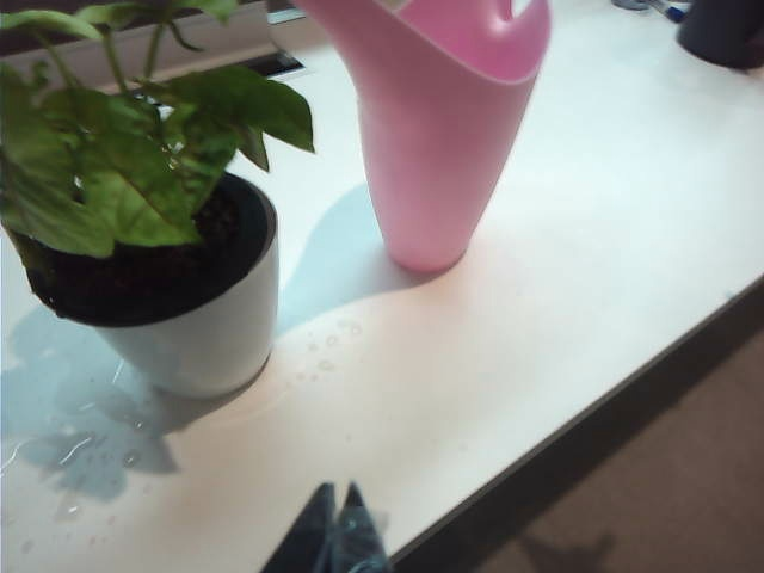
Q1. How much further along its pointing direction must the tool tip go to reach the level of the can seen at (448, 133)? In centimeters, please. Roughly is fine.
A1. roughly 28 centimeters

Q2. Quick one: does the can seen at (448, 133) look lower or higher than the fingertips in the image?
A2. higher

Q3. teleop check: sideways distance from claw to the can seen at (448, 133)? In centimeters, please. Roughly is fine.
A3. right 4 centimeters

